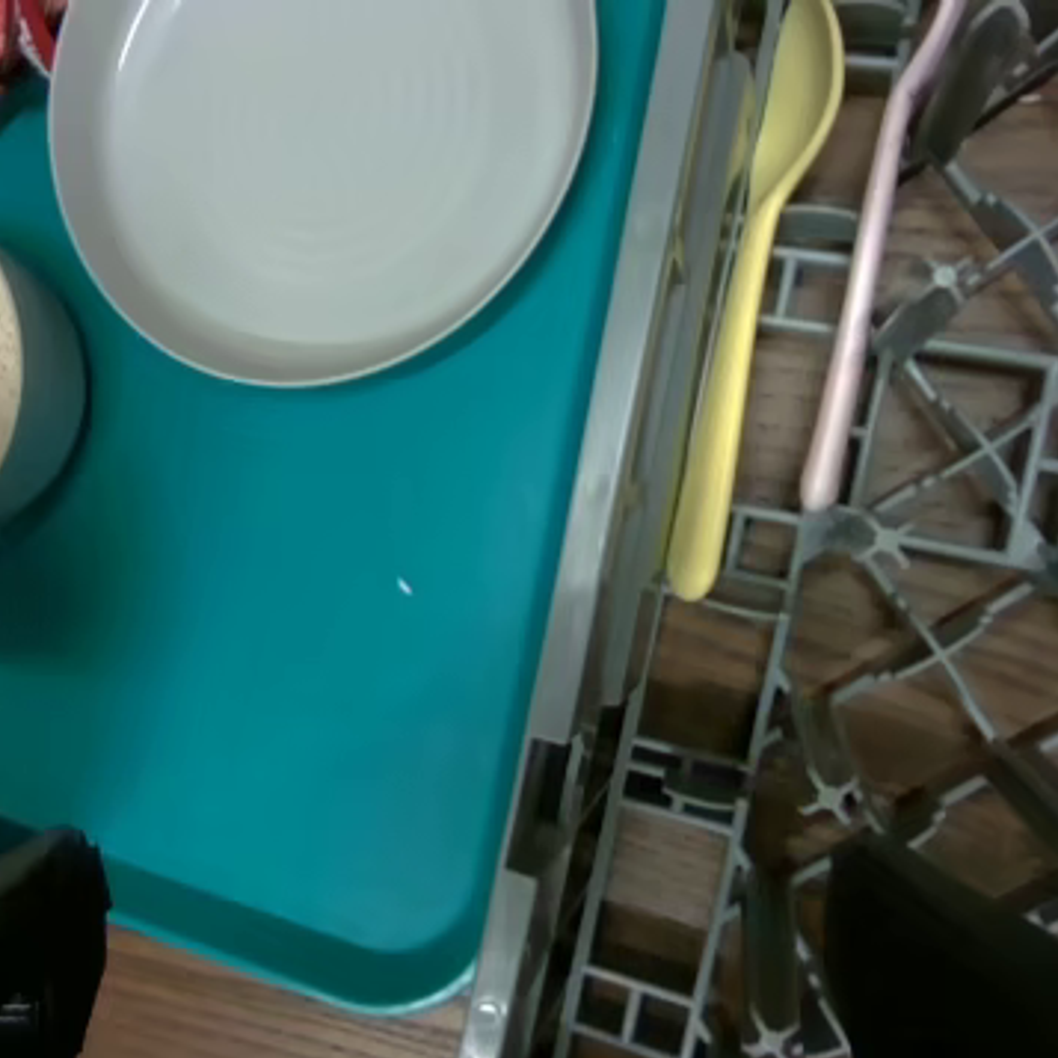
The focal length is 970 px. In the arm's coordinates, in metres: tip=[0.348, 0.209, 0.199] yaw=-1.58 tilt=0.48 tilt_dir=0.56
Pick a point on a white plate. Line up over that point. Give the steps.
White plate: at (315, 149)
Going straight down, the gripper lands at: (618, 666)
Offset right in the picture ≈ -0.109 m
Offset up in the picture ≈ 0.152 m
Picture right, in the arm's axes = (cos(yaw), sin(yaw)) = (cos(-1.58), sin(-1.58)) = (-0.009, -1.000)
Picture up, in the arm's axes = (-sin(yaw), cos(yaw)) = (1.000, -0.009)
Move = offset right · picture right + offset up · picture up = -0.109 · (-0.009, -1.000) + 0.152 · (1.000, -0.009) = (0.153, 0.108) m
New position = tip + move = (0.348, 0.209) + (0.153, 0.108) = (0.501, 0.317) m
Distance to move = √(0.153² + 0.108²) = 0.187 m
Lined up before moving (within 0.02 m)? 0.187 ≥ 0.02, so no
